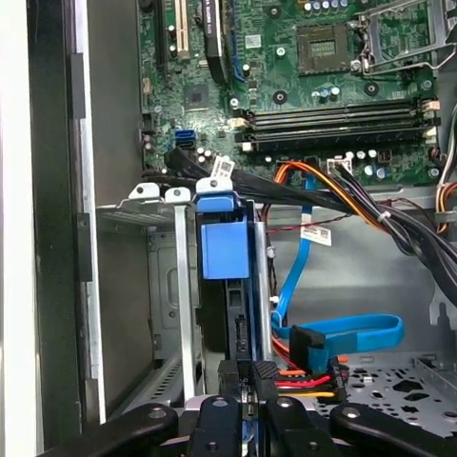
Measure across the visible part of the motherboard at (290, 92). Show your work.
True size ≈ 24.8 cm
Edge pixels: (142, 92), (436, 92)
Apparent size = 436 − 142 = 294 px
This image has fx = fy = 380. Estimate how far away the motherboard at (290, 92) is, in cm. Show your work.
Distance = focal length × true size / apparent size = 380 × 24.8 / 294 = 32.1 cm
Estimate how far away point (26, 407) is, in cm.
35.8
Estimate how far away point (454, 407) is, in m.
0.231
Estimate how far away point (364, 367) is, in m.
0.315
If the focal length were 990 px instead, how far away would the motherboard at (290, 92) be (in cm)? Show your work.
Distance = focal length × true size / apparent size = 990 × 24.8 / 294 = 83.5 cm
